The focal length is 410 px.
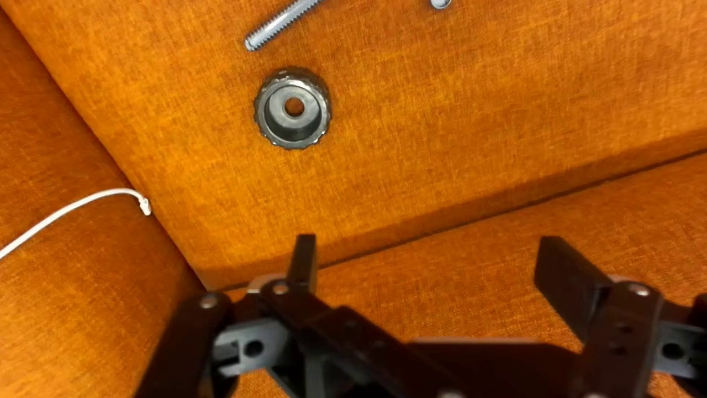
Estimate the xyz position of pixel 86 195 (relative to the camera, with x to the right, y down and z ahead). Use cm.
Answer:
(-23.0, -0.4, 34.9)

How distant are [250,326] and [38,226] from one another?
0.950 ft

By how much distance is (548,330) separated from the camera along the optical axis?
0.957ft

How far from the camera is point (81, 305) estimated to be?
0.332 m

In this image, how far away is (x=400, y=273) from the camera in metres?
0.379

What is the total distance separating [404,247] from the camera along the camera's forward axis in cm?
40.3

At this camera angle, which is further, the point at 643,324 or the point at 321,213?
the point at 321,213

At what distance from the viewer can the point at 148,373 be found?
0.084m

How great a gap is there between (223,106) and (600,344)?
0.317m

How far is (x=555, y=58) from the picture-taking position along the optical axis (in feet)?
1.067

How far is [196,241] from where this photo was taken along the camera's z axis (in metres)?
0.411

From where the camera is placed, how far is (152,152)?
35.9 centimetres

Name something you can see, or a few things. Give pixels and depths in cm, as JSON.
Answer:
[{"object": "dark ridged cap", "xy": [291, 126], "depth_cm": 33.3}]

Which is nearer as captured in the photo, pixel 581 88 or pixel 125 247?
pixel 581 88

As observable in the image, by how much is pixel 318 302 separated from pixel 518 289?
26.6 centimetres

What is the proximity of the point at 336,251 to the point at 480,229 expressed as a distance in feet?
0.469

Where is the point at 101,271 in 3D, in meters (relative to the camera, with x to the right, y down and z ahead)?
(-0.218, 0.061, 0.352)

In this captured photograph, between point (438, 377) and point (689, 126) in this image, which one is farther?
point (689, 126)
